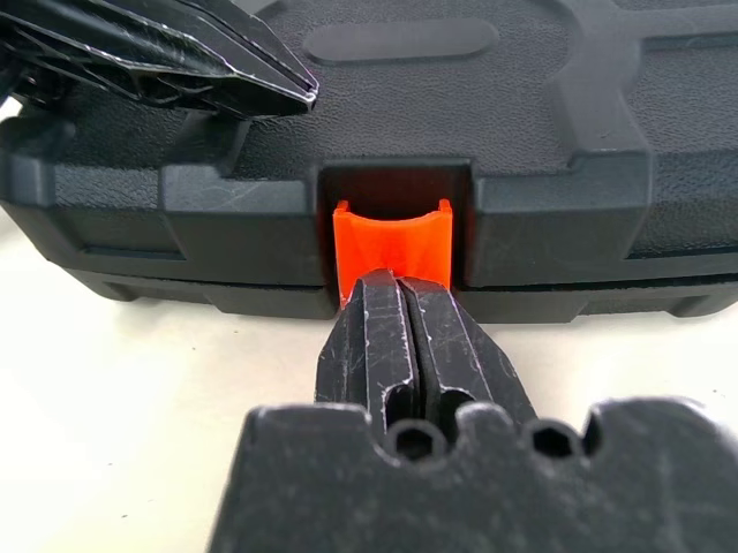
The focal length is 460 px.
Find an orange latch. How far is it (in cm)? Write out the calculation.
Pixel: (411, 247)
Endpoints: (337, 253), (451, 252)
Size in the image = sqrt((451 - 337)^2 + (253 - 252)^2) = 114 px
Actual size ≈ 2.5 cm
Depth = focal length * actual size / size in the image = 460 * 2.5 / 114 = 10.1 cm
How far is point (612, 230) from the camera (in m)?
0.100
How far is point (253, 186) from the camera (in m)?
0.108
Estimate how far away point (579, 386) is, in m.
0.133
